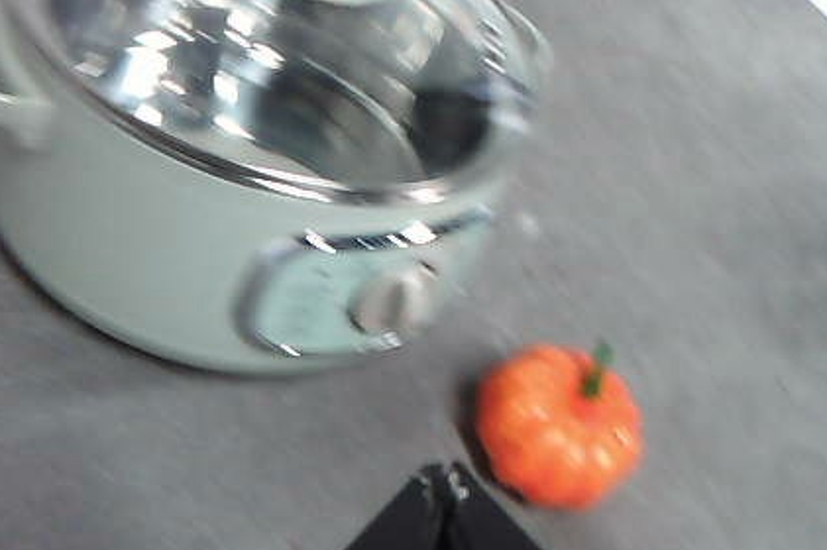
Input: Say whether the pot seen at <222, 116> is left of the gripper.
Output: yep
Input: Does the end effector have to travel left to line up with the pumpkin seen at <560, 425>?
Output: nope
